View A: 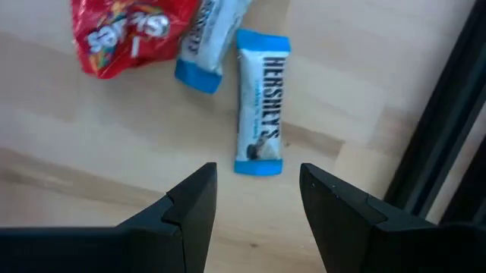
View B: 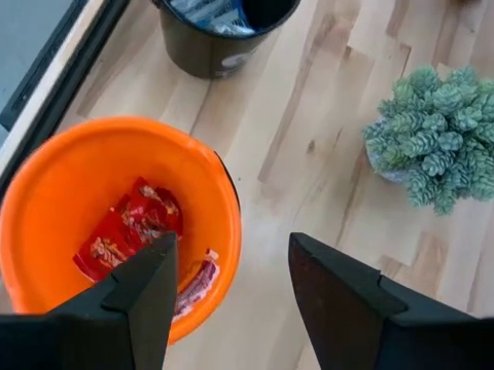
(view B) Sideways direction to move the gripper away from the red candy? right
